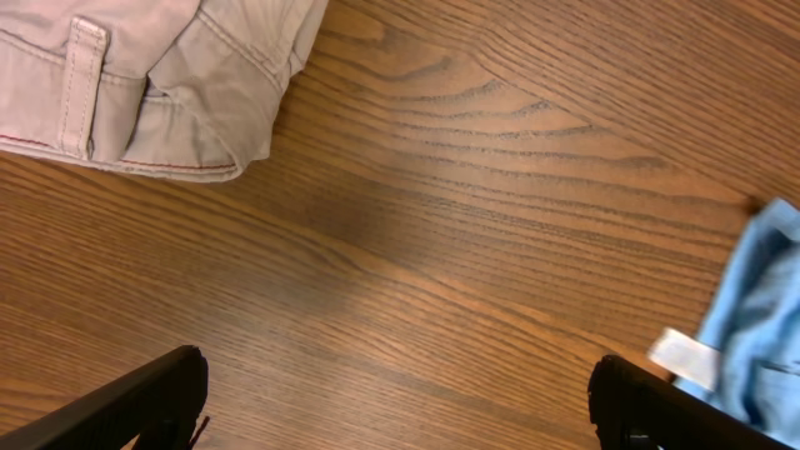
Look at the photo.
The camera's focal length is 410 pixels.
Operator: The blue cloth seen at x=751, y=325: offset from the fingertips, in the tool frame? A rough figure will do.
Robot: right by 24 cm, down by 11 cm and forward by 15 cm
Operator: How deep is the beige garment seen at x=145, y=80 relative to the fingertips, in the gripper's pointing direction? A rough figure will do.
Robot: about 11 cm
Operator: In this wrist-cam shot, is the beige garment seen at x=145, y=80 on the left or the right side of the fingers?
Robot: left
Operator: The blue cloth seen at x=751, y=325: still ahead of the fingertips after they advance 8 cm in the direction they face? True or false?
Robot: true
